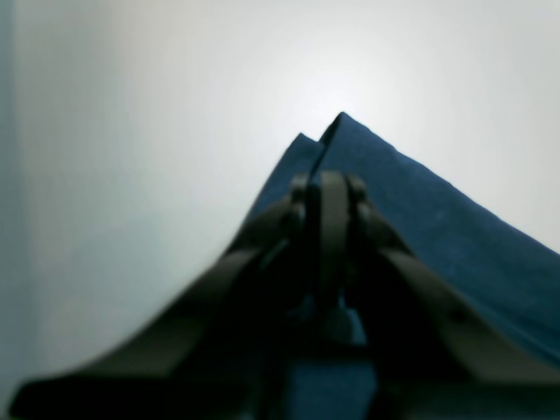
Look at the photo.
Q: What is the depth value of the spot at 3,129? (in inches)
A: 5.8 in or so.
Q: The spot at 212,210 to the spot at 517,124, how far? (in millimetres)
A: Roughly 190 mm.
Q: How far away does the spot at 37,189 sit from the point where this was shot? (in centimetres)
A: Roughly 14.5 cm.
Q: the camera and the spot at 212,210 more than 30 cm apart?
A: No.
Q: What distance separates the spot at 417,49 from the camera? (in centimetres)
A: Looks like 18.1 cm.
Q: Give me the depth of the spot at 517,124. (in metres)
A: The camera is 0.182 m from the spot at 517,124.
